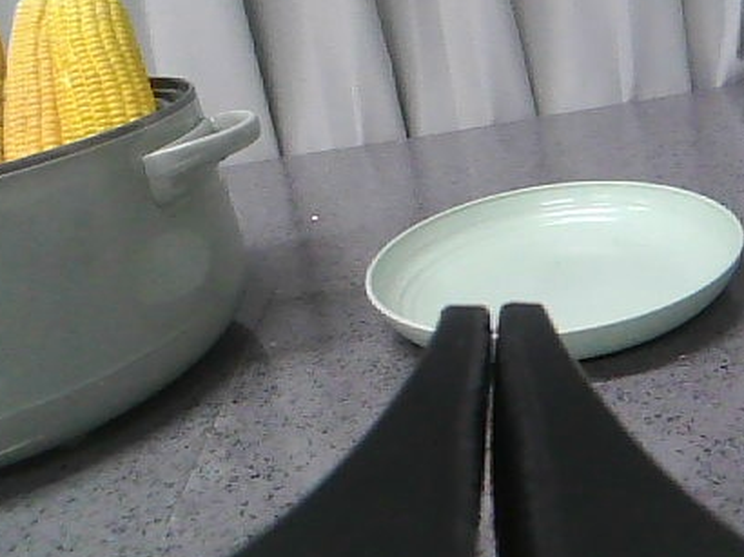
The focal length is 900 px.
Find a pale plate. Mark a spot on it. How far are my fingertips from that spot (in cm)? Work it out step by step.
Where the fingertips would meet: pixel (495, 371), depth: about 12.0 cm
Pale plate: pixel (623, 260), depth: about 49.7 cm
Forward = object depth - fingertip depth = 49.7 - 12.0 = 37.7 cm
Right of the fingertips: about 7.1 cm
Down from the fingertips: about 3.3 cm
Distance = sqrt(forward^2 + right^2 + down^2) = sqrt(37.7^2 + 7.1^2 + 3.3^2) = 38.5 cm
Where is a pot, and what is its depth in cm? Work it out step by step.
Position in the image: (78, 265)
Edge pixels: (20, 159), (131, 403)
Apparent size = sqrt((131 - 20)^2 + (403 - 159)^2) = 268 px
Physical size: about 12.1 cm
Depth = focal length * physical size / apparent size = 900 * 12.1 / 268 = 40.6 cm
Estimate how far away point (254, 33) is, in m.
0.861
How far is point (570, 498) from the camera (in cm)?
7.3
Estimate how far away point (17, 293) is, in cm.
36.6
